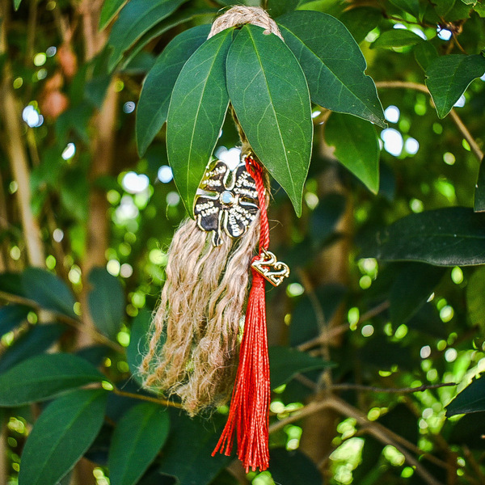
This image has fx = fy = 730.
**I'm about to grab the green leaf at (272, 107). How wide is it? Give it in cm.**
2.8 centimetres

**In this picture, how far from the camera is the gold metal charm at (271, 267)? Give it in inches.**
12.5 inches

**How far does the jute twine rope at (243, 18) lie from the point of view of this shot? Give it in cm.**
30.8 centimetres

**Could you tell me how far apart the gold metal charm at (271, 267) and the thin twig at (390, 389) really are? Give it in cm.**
10.4 centimetres

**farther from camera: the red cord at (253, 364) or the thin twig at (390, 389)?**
The thin twig

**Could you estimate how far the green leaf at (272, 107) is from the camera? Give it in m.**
0.285 metres

